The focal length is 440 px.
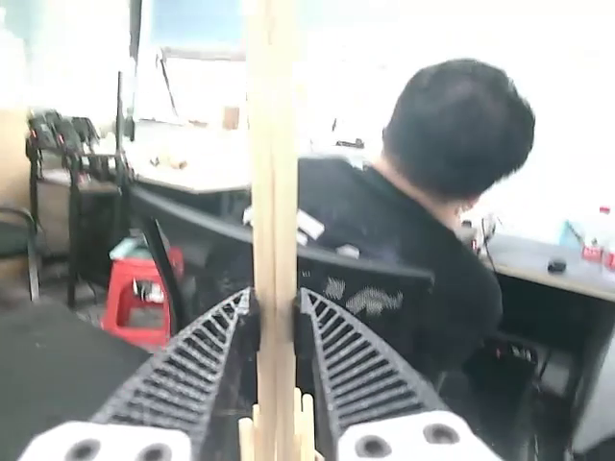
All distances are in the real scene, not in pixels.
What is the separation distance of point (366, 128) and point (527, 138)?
4.835 ft

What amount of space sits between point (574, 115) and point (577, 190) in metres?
0.27

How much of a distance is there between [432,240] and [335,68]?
1604 millimetres

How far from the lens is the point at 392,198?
66.2 cm

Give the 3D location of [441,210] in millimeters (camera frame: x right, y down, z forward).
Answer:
(214, -22, 670)

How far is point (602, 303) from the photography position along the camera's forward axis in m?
1.39

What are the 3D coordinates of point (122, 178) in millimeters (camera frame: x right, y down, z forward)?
(-831, -217, 2027)

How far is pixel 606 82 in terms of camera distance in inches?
59.02

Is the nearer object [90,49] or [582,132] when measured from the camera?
[582,132]

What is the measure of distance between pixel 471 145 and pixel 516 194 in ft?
4.13

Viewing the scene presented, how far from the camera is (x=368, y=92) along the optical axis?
79.18 inches

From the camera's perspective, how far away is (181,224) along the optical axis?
2.049ft

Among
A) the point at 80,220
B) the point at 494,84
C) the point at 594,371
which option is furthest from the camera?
the point at 80,220

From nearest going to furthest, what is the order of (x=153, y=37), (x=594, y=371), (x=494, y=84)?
(x=494, y=84) → (x=594, y=371) → (x=153, y=37)

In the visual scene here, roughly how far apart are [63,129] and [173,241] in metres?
1.63

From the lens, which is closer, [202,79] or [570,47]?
[570,47]

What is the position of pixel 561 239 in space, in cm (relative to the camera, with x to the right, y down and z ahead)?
(98.0, 5.6, 165.3)

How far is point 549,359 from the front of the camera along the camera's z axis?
153.3 centimetres

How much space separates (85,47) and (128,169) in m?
0.82

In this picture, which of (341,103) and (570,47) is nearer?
(570,47)

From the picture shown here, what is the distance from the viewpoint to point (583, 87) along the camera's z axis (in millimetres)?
1542

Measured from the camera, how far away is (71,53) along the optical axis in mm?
2281

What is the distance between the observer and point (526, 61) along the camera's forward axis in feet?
5.36
